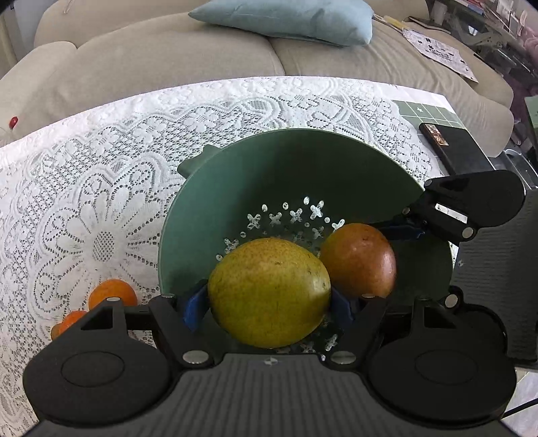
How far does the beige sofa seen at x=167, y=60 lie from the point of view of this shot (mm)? 407
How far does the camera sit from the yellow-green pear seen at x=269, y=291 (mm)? 110
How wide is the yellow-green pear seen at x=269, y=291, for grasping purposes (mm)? 58
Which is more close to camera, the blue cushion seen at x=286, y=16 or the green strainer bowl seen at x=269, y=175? green strainer bowl
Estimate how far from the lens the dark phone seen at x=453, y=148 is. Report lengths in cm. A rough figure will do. 32
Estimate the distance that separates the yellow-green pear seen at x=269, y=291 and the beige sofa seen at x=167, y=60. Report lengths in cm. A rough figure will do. 52
